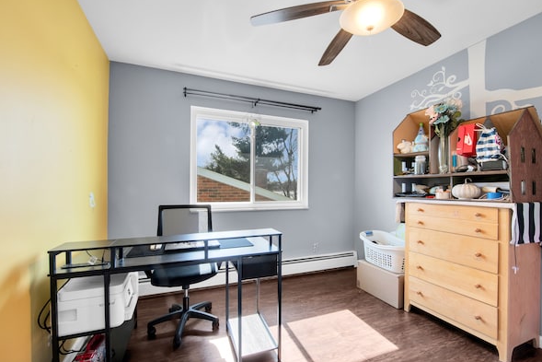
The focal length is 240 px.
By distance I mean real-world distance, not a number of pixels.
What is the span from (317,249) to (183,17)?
312 centimetres

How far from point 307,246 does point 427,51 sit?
2.70 m

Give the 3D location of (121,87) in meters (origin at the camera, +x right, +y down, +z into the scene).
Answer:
(-1.63, -1.01, 2.74)

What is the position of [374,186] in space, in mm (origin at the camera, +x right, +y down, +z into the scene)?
(1496, 82, 3468)

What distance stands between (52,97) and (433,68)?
3.41 metres

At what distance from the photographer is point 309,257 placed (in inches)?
138

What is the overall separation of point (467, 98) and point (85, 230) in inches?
144

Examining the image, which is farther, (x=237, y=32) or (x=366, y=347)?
(x=237, y=32)

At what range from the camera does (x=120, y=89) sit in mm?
2737

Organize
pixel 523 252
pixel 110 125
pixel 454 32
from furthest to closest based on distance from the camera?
1. pixel 110 125
2. pixel 454 32
3. pixel 523 252

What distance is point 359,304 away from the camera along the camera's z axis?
2.55 meters

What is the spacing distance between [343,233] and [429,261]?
1.64 metres

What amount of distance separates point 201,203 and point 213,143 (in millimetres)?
781

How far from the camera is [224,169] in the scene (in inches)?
128

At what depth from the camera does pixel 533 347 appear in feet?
5.93

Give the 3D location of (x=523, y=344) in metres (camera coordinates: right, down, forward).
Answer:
(1.93, 1.24, 1.78)

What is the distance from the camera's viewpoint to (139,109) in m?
2.80

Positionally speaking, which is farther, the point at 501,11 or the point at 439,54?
the point at 439,54

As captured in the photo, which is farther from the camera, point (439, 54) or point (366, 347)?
point (439, 54)

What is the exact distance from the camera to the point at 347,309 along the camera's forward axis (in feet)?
8.01

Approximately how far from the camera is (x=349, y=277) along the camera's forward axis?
3.32 metres

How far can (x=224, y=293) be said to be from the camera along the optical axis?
2.86m

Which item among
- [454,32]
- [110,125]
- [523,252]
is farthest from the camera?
[110,125]
